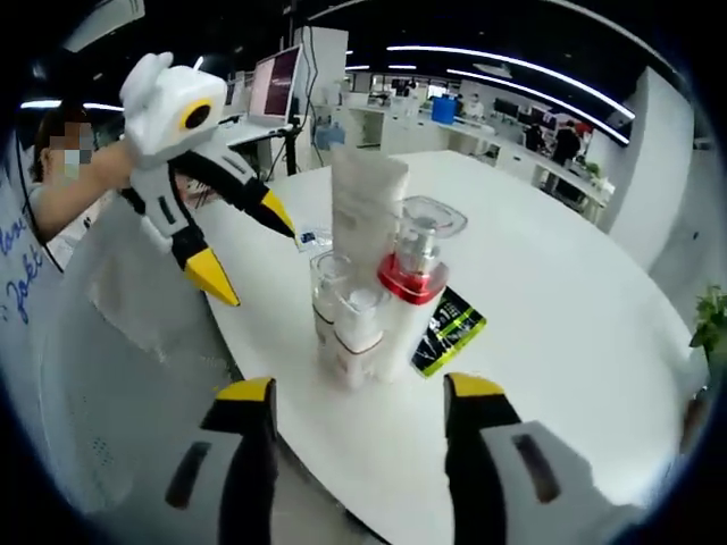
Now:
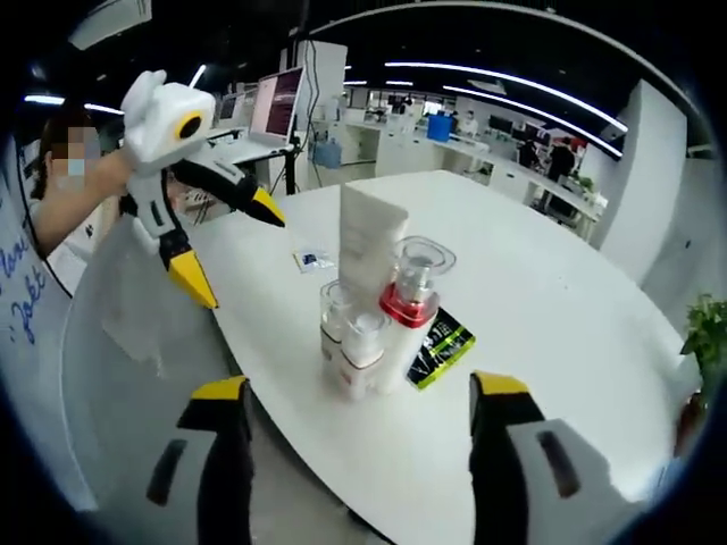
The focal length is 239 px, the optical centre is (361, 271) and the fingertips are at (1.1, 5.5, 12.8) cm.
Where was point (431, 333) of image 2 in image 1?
[438, 314]
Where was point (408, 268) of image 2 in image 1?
[411, 229]
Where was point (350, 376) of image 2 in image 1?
[346, 362]
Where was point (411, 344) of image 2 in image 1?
[415, 325]
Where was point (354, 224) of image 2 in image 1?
[346, 182]
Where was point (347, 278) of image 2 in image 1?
[341, 248]
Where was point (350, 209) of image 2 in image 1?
[341, 164]
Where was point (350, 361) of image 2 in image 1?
[345, 345]
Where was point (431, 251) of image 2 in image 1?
[436, 212]
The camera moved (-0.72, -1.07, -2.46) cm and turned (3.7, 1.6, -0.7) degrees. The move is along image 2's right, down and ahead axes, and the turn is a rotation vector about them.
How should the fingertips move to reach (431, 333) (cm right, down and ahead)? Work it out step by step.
Match in image 1: (438, 314)
Lens distortion: small
Corrected for the turn = (438, 314) rotated by (-3.7, -1.6, 0.7) degrees = (431, 331)
Disparity in y = 331 - 333 = -2 px, too small to triangulate
Depth by eye ≈ 29.5 cm
Right of the camera ≈ 9.2 cm
Down from the camera ≈ 8.1 cm
From the fingertips = (right, down, depth) - fingertips = (9.2, 8.1, 29.5) - (1.1, 5.5, 12.8) = (8.1, 2.6, 16.7) cm
Between the fingers? no
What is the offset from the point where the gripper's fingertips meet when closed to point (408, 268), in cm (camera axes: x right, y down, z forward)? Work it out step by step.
Match in image 1: (411, 229)
Lens distortion: small
Corrected for the turn = (411, 229) rotated by (-3.7, -1.6, 0.7) degrees = (404, 245)
Disparity in y = 245 - 268 = -23 px
Pixels from centre = 245 - 271 = -26 px
Depth = (focal length · move down - pixels from centre · move ahead) / disparity = (239 · (-1.07) - (-26) · (-2.46)) / (-23) = (-255.73 - 63.96) / (-23) = -319.69 / (-23) = 13.9 cm
Right of the camera = (x - centre x) · depth / focal length = (408 - 361) · 13.9 / 239 = 2.7 cm
Down from the camera = (y - centre y) · depth / focal length = (268 - 271) · 13.9 / 239 = -0.2 cm
From the fingertips = (right, down, depth) - fingertips = (2.7, -0.2, 13.9) - (1.1, 5.5, 12.8) = (1.6, -5.7, 1.1) cm
Between the fingers? no
